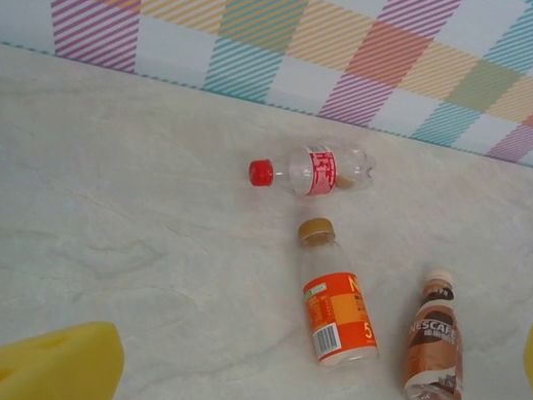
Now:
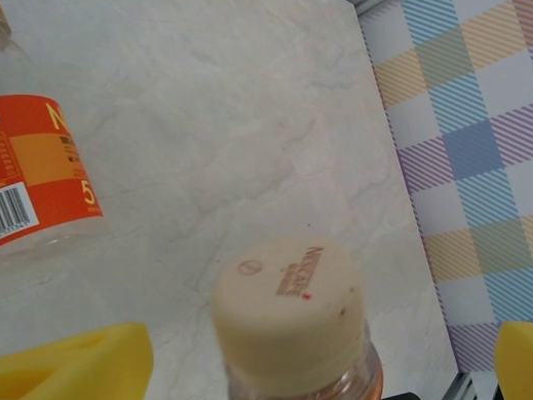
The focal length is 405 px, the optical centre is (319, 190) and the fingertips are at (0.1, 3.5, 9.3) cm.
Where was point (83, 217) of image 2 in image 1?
[365, 345]
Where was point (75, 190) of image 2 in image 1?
[360, 328]
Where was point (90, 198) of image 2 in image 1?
[369, 334]
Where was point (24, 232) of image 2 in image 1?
[334, 352]
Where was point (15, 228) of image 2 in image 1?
[330, 349]
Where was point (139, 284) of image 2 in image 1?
out of view
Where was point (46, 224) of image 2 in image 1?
[345, 348]
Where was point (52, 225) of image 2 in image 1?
[348, 349]
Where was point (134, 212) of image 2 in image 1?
[395, 349]
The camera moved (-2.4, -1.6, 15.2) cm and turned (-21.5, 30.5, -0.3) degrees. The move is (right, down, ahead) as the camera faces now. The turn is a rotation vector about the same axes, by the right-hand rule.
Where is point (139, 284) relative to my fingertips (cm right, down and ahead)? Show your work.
In image 1: out of view, so can't triangulate
Estimated depth: about 30.3 cm
Right of the camera = (x - centre x) * depth / focal length = (139 - 319) * 30.3 / 405 = -13.5 cm
Down from the camera = (y - centre y) * depth / focal length = (284 - 190) * 30.3 / 405 = 7.0 cm
From the fingertips = (right, down, depth) - fingertips = (-13.5, 7.0, 30.3) - (0.1, 3.5, 9.3) = (-13.6, 3.5, 21.0) cm
Between the fingers? no
